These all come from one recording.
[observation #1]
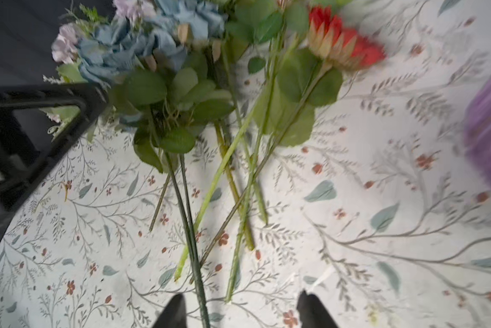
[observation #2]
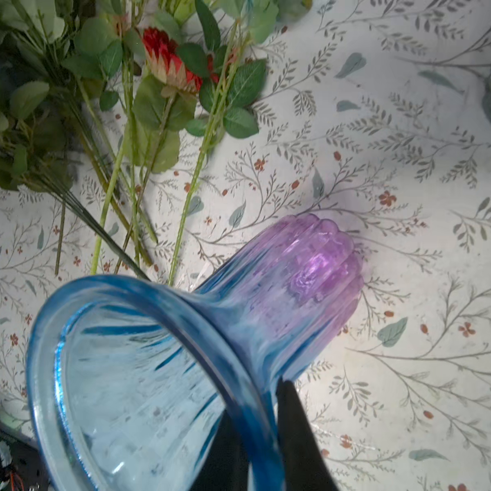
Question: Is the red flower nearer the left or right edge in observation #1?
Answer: Right

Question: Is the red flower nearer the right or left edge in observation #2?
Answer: Left

